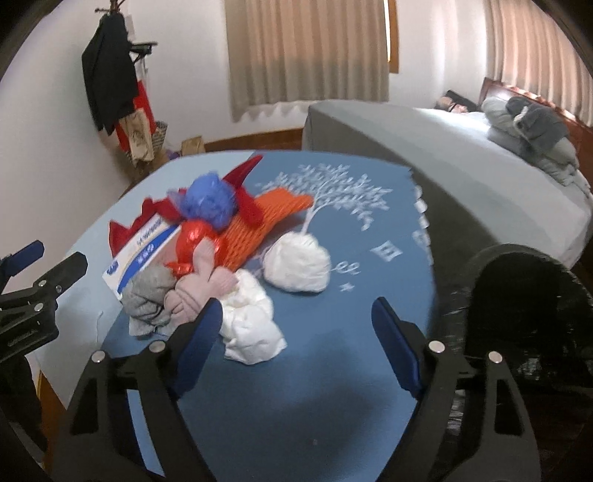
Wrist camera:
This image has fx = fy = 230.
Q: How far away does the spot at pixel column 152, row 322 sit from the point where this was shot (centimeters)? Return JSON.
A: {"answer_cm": 15.8}
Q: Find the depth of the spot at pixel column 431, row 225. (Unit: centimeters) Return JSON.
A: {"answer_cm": 55.1}
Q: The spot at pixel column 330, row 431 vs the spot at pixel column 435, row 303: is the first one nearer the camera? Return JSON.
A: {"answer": true}
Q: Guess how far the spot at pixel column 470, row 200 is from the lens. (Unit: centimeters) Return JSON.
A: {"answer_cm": 42.3}
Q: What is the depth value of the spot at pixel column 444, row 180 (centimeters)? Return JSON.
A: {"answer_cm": 49.9}
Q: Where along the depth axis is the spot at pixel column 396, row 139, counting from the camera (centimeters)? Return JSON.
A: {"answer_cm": 72.0}
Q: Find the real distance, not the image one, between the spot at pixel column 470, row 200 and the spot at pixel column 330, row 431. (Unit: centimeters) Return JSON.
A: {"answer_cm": 54.9}
